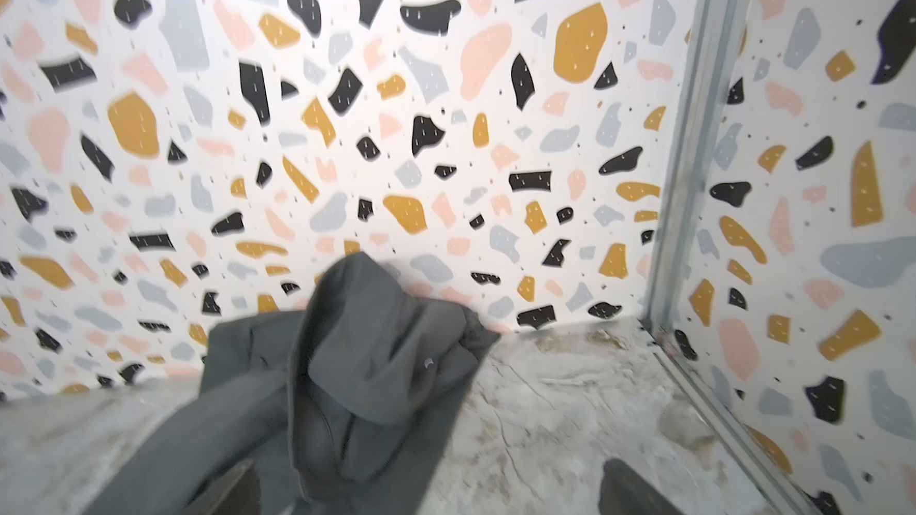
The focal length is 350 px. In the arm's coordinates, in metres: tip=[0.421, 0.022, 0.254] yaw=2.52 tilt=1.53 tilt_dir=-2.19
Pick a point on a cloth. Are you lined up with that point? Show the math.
Cloth: pixel (332, 388)
Spot straight below the gripper: below the picture
Offset right in the picture ≈ -0.116 m
Offset up in the picture ≈ 0.193 m
Picture right, in the arm's axes = (cos(yaw), sin(yaw)) = (cos(2.52), sin(2.52)) = (-0.813, 0.582)
Picture up, in the arm's axes = (-sin(yaw), cos(yaw)) = (-0.582, -0.813)
Move = offset right · picture right + offset up · picture up = -0.116 · (-0.813, 0.582) + 0.193 · (-0.582, -0.813) = (-0.018, -0.224) m
Target = tip + move = (0.421, 0.022) + (-0.018, -0.224) = (0.403, -0.202) m
Distance to move = √((-0.018)² + (-0.224)²) = 0.225 m
Lined up (within 0.02 m)? 0.225 ≥ 0.02, so no
